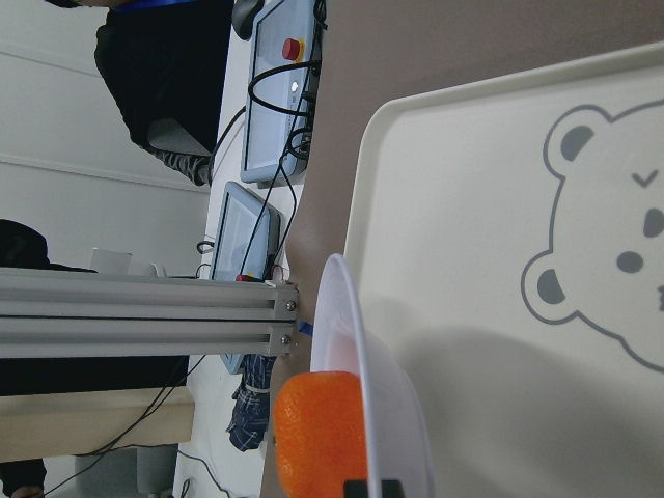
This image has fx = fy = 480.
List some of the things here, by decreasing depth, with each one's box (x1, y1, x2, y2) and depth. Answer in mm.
- plaid cloth: [226, 355, 276, 451], 704 mm
- aluminum profile beam: [0, 269, 298, 358], 354 mm
- white bear tray: [345, 44, 664, 498], 257 mm
- orange fruit: [274, 371, 367, 498], 195 mm

